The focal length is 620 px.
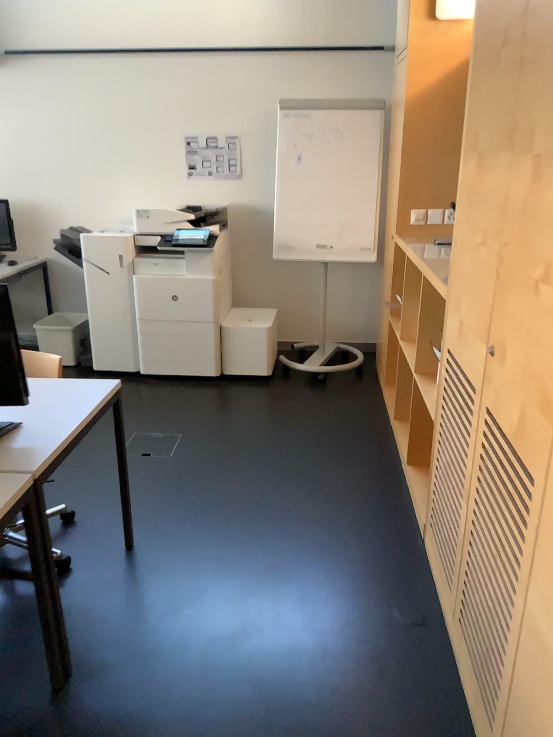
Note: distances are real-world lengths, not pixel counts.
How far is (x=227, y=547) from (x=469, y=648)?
41.7 inches

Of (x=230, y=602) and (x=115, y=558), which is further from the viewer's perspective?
(x=115, y=558)

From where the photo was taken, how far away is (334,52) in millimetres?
4270

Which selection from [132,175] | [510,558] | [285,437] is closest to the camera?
[510,558]

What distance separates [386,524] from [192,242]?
2.27 meters

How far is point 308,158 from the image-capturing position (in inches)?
165

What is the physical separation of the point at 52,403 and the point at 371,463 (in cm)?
173

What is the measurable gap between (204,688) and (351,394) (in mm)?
2502

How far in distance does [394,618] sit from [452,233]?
4.44 feet

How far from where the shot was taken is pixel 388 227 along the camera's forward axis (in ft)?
13.5

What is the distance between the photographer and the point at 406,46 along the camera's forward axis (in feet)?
11.7

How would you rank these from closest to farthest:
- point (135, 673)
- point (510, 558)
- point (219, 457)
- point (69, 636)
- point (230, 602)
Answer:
1. point (510, 558)
2. point (135, 673)
3. point (69, 636)
4. point (230, 602)
5. point (219, 457)

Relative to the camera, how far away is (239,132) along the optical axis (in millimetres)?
4516

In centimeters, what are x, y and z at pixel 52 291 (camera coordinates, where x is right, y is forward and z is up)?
(-178, 489, 55)

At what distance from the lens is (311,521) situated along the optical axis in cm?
269

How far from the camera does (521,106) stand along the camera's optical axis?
1.43 meters

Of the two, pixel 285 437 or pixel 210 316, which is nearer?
pixel 285 437

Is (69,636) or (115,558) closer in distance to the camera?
(69,636)

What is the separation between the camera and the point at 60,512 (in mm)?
2691

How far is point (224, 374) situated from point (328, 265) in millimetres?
1096

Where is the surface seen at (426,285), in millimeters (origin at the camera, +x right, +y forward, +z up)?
(715, 2912, 357)

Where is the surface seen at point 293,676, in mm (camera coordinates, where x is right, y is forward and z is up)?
(57, 1892, -973)

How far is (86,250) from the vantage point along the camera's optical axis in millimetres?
4207
